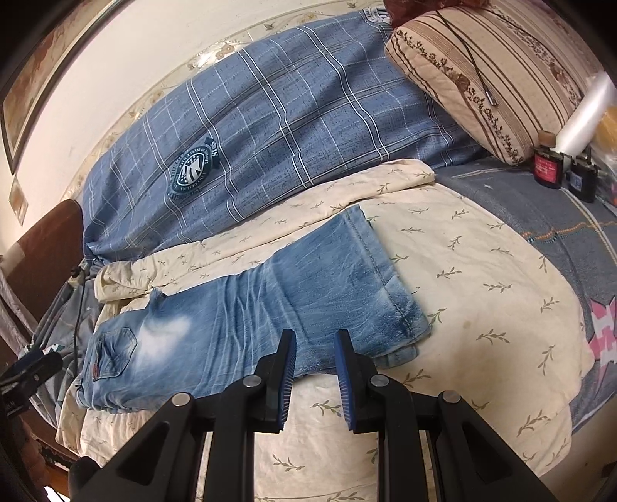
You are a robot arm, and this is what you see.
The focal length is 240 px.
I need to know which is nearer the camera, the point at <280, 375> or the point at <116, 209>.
point at <280, 375>
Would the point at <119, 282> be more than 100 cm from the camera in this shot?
No.
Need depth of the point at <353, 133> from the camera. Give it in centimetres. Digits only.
38.7
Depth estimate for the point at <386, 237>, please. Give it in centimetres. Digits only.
25.0
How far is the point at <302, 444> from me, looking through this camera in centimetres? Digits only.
14.3
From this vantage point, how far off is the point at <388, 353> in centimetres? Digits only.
14.9
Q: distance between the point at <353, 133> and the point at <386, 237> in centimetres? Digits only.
26.3
